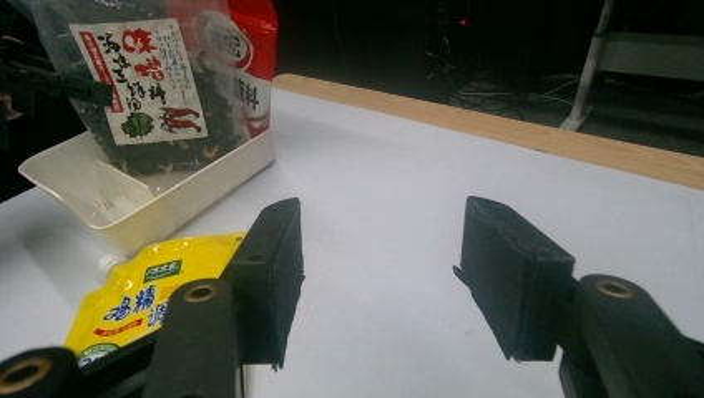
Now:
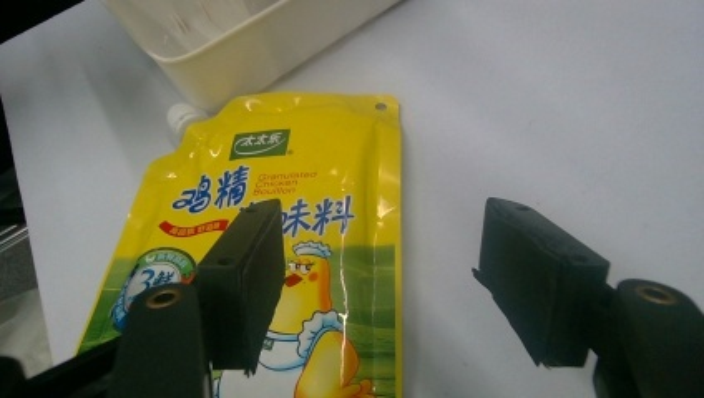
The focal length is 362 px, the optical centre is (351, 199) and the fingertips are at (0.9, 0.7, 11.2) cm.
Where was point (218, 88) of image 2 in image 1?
[134, 241]
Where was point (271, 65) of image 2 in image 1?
[170, 223]
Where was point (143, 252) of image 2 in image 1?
[83, 349]
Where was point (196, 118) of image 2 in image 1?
[119, 262]
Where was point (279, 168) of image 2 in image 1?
[175, 282]
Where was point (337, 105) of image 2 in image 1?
[212, 241]
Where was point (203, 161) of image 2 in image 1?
[124, 288]
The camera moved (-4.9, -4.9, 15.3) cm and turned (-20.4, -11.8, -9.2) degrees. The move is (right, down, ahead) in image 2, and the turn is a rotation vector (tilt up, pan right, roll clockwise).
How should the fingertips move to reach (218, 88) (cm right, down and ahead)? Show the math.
Same point in image 1: (134, 241)
Lens distortion: small
With the camera's turn undone = (134, 241) rotated by (20.4, 11.8, 9.2) degrees = (226, 84)
Parallax in x = 226 - 218 = 8 px, too small to triangulate
Depth ≈ 21.7 cm
Right of the camera = (x - centre x) × depth / focal length = (218 - 351) × 21.7 / 362 = -8.0 cm
Down from the camera = (y - centre y) × depth / focal length = (88 - 199) × 21.7 / 362 = -6.7 cm
Offset = (right, down, depth) - fingertips = (-8.0, -6.7, 21.7) - (0.9, 0.7, 11.2) = (-8.9, -7.4, 10.5) cm
Would the fingertips close on that exact spot? no
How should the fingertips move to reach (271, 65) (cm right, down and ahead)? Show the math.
Same point in image 1: (170, 223)
Lens distortion: small, but the shift is too small to rely on once the turn is undone
Depth ≈ 23.0 cm
Right of the camera = (x - centre x) × depth / focal length = (271 - 351) × 23.0 / 362 = -5.1 cm
Down from the camera = (y - centre y) × depth / focal length = (65 - 199) × 23.0 / 362 = -8.5 cm
Offset = (right, down, depth) - fingertips = (-5.1, -8.5, 23.0) - (0.9, 0.7, 11.2) = (-6.0, -9.2, 11.8) cm
Would the fingertips close on that exact spot? no
